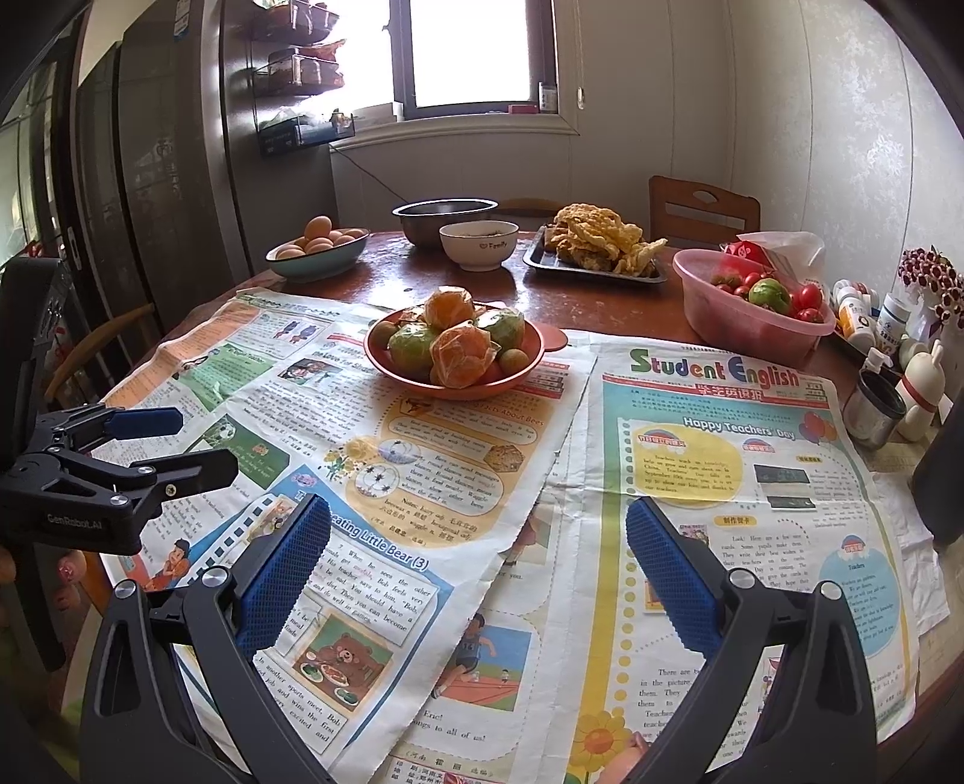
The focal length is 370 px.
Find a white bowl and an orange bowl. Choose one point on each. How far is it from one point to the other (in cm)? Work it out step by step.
White bowl: pixel (479, 245), depth ≈ 46.0 cm
Orange bowl: pixel (458, 386), depth ≈ 24.2 cm
Offset across the image ≈ 19.5 cm
Depth offset = 46.0 - 24.2 = 21.8 cm
Distance = √(offset across the image² + depth offset²) = √(19.5² + 21.8²) = 29.2 cm
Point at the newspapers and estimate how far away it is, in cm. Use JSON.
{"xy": [711, 459], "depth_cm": 21.7}
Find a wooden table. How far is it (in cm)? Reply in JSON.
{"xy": [579, 290], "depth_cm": 44.6}
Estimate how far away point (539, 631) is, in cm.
14.4
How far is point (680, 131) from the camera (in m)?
0.923
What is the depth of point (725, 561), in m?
0.157
